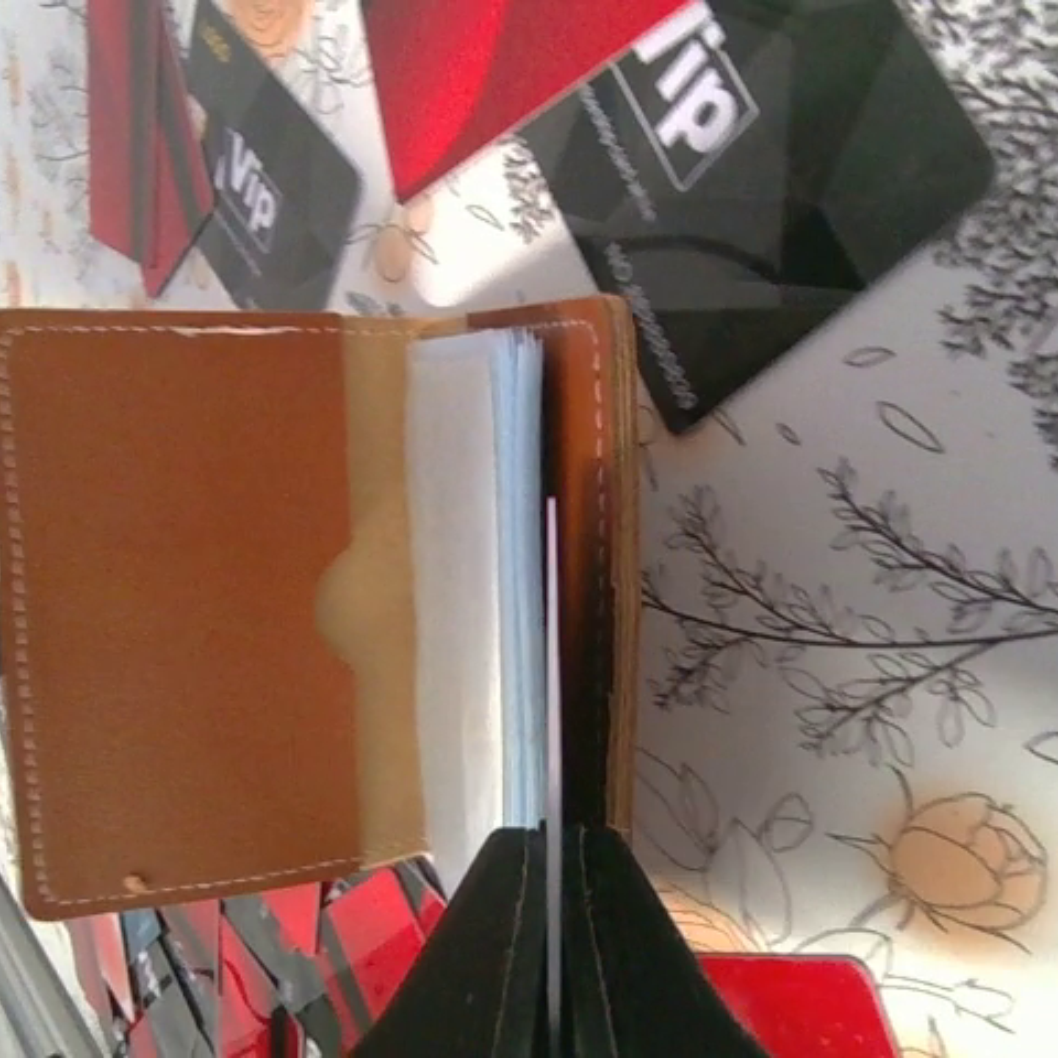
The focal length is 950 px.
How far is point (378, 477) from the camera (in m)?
0.17
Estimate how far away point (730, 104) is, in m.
0.12
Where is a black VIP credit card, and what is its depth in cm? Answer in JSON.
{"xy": [761, 155], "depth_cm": 11.7}
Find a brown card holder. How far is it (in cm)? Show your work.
Position in the image: (197, 430)
Endpoints: (308, 317), (332, 876)
Apparent size = √((332 − 308)² + (876 − 317)²) = 560 px
Real size ≈ 9.9 cm
Distance = focal length × real size / apparent size = 950 × 9.9 / 560 = 16.8 cm
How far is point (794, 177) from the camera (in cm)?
11.4
